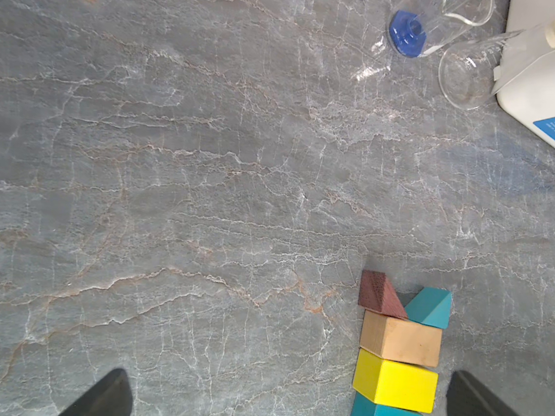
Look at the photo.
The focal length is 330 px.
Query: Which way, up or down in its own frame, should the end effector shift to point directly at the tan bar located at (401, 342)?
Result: It's down.
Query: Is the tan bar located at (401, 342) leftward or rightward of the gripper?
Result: The answer is right.
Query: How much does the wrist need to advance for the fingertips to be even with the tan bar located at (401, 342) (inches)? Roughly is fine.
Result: Estimated 5in.
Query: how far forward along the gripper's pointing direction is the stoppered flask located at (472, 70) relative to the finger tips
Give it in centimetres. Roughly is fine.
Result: 31cm more.
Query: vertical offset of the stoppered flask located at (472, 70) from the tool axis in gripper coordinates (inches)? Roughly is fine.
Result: Move 2in up.
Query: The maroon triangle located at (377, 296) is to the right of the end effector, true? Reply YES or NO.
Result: YES.
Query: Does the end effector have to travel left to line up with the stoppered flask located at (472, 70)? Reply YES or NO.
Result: NO.
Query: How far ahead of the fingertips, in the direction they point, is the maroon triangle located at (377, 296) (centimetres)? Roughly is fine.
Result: Still 13cm.
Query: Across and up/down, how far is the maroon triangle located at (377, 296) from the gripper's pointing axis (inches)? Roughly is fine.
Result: Move the gripper 3in right and 3in down.
